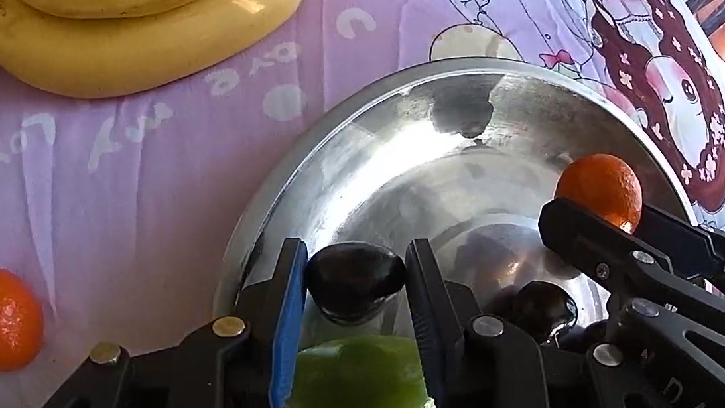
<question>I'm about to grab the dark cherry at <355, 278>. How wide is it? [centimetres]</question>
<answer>~2.5 centimetres</answer>
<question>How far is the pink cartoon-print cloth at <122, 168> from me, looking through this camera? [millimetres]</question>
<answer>~149 millimetres</answer>
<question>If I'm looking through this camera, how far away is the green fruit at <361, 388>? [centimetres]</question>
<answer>~10.8 centimetres</answer>
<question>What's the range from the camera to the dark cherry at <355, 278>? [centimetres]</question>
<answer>~10.2 centimetres</answer>
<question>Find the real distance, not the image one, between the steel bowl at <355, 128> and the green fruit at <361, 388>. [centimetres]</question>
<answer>~8.7 centimetres</answer>
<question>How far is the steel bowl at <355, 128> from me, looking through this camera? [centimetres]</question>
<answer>~14.3 centimetres</answer>
